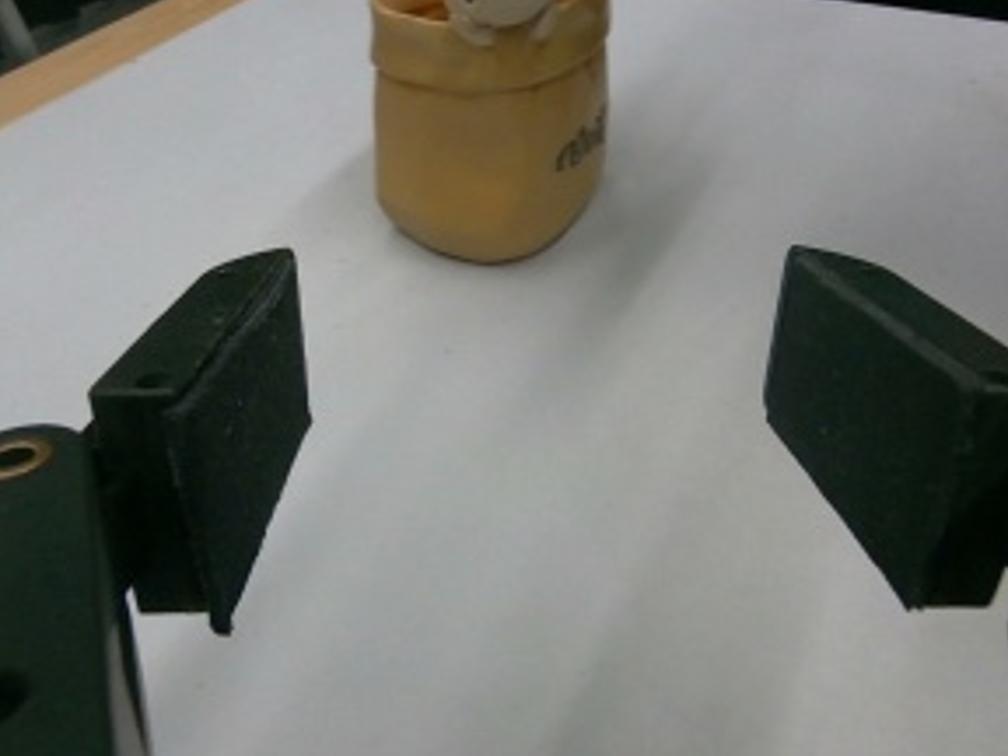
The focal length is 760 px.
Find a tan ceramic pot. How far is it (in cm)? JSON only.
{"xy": [488, 113], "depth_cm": 21.5}
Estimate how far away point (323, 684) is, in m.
0.160
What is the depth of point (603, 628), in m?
0.165
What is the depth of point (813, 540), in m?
0.176
